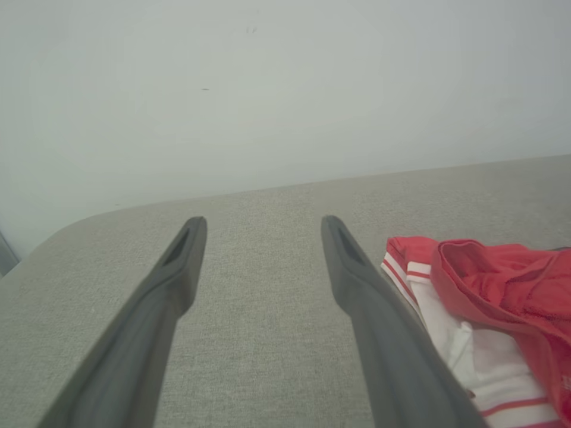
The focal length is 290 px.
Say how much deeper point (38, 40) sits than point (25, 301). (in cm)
19.3 centimetres
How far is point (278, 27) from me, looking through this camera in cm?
52.5 centimetres
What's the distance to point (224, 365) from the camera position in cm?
22.5 centimetres
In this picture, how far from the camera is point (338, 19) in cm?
52.4 centimetres
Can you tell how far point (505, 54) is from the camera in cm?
56.9 centimetres
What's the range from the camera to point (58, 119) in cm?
58.7 centimetres
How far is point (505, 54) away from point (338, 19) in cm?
35.0 centimetres
